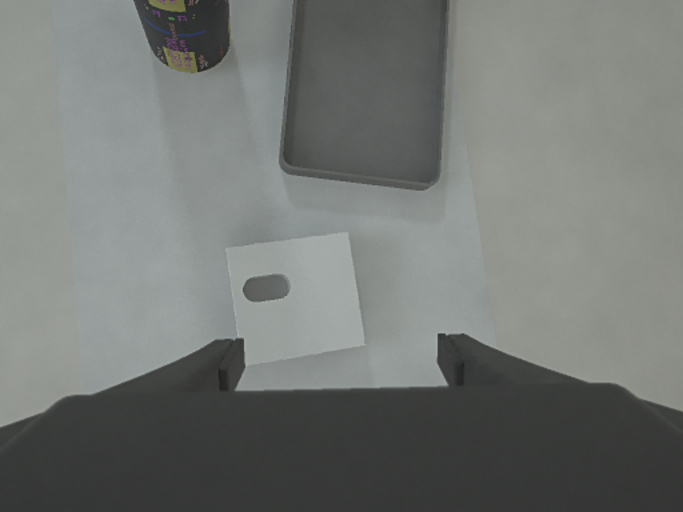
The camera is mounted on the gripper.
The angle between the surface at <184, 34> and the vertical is 0 deg.
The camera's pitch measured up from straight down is 12 deg.
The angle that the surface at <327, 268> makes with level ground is 0 deg.
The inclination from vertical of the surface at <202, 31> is 0 deg.
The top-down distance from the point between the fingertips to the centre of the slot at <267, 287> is 29mm.
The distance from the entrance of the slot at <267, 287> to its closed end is 16mm.
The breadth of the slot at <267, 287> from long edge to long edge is 15mm.
